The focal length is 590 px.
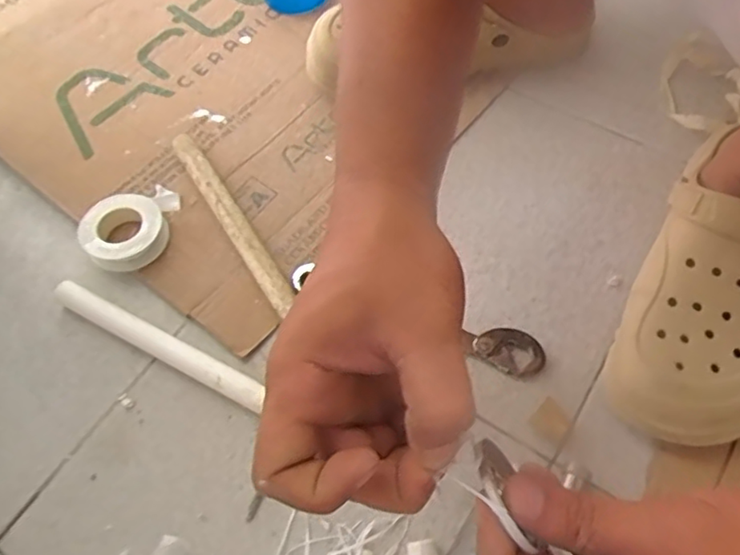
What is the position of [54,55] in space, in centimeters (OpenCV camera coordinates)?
(-32.1, -22.6, 62.8)

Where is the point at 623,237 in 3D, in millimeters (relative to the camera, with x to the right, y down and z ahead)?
(215, -34, 489)

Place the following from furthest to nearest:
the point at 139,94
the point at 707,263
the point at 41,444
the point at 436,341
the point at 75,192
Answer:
the point at 139,94, the point at 75,192, the point at 41,444, the point at 707,263, the point at 436,341

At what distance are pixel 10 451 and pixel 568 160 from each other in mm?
512

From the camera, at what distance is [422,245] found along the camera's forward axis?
0.785ft

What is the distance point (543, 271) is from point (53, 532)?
413mm

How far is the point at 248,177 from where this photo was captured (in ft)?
1.811

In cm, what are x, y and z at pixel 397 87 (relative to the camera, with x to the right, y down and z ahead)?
(1.2, -8.3, 25.8)

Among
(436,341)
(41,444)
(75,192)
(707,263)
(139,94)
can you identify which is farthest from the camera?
(139,94)

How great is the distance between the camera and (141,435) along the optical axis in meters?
0.455

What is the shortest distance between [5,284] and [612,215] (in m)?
0.521

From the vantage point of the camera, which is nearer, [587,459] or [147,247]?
[587,459]

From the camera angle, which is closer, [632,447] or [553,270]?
[632,447]

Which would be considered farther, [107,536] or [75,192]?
[75,192]

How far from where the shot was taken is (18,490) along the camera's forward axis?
443 millimetres

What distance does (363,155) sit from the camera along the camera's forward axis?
0.836 ft

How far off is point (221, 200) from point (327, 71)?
0.521ft

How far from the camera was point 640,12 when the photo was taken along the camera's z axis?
1.909ft

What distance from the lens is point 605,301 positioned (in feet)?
1.530

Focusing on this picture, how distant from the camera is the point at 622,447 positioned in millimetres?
418

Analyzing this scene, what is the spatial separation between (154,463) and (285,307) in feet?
0.481

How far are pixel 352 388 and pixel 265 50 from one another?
0.487 meters

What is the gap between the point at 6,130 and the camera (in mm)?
591
